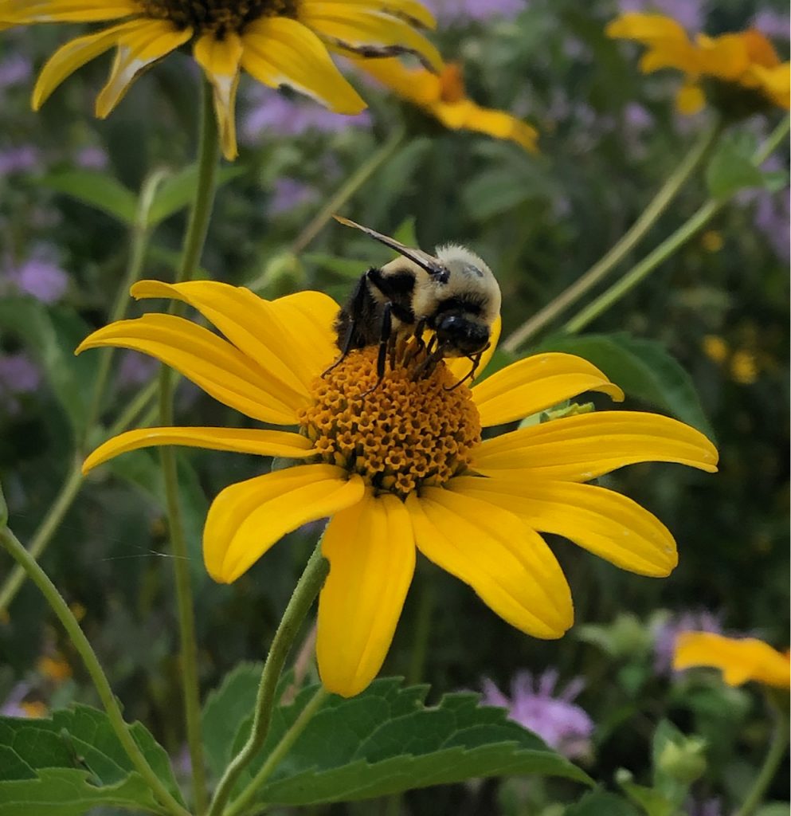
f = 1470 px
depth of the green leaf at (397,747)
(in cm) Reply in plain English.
Looking through the camera, the green leaf at (397,747) is about 15.1 cm away.
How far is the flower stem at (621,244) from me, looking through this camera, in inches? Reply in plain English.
The camera is separated from the flower stem at (621,244) by 9.6 in.
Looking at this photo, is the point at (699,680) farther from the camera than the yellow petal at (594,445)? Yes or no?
Yes
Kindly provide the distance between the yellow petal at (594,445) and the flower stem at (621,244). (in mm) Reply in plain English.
The straight-line distance between the yellow petal at (594,445) and the flower stem at (621,244) is 105 mm.
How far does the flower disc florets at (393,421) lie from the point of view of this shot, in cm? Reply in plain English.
The range from the camera to the flower disc florets at (393,421) is 14.6 cm.
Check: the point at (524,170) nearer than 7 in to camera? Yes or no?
No
